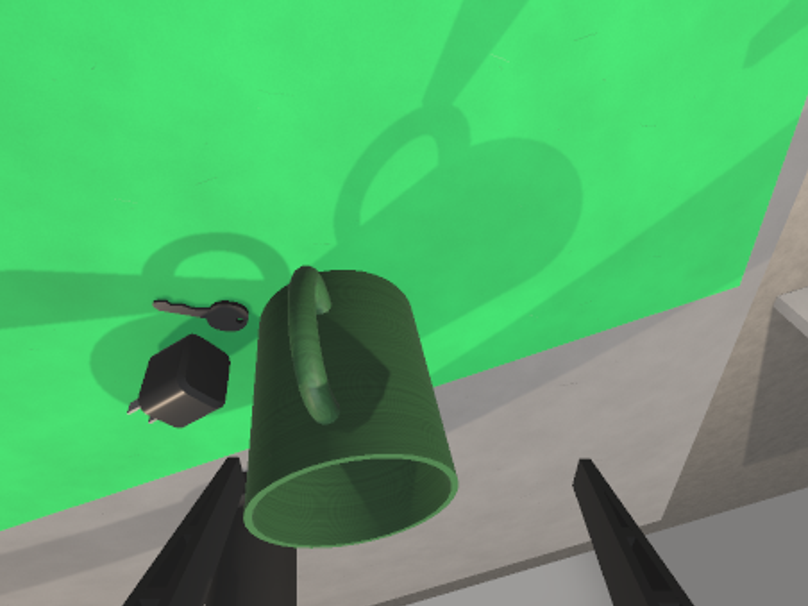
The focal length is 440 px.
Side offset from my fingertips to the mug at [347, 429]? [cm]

2 cm left

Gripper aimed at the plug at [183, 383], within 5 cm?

no

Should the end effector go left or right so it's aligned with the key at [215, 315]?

left

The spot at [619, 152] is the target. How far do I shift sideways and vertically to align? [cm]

10 cm right / 7 cm up

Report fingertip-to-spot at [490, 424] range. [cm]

24 cm

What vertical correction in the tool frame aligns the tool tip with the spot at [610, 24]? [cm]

12 cm up

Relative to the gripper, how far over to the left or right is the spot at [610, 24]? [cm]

8 cm right

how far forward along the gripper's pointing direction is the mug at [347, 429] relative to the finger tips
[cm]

2 cm

